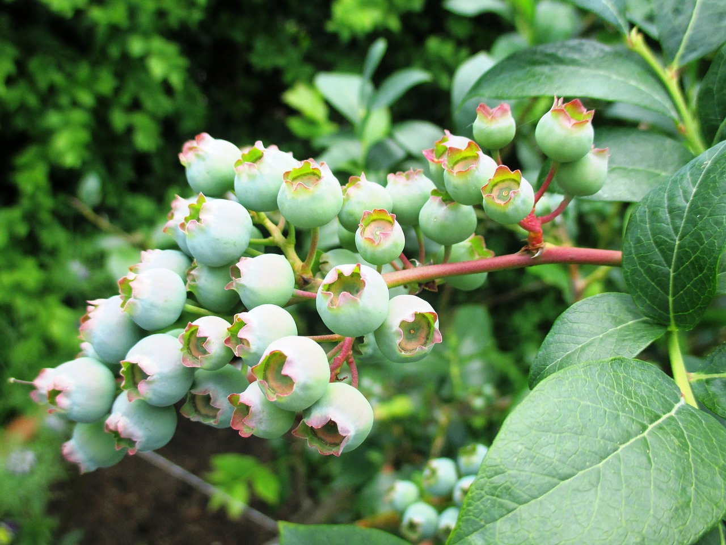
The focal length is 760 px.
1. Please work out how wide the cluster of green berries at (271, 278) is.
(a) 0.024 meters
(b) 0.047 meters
(b)
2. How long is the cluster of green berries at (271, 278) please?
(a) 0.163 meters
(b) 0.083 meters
(b)
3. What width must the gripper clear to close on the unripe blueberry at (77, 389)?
0.009 meters.
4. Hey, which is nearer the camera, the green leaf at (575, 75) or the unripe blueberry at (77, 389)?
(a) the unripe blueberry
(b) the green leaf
(a)
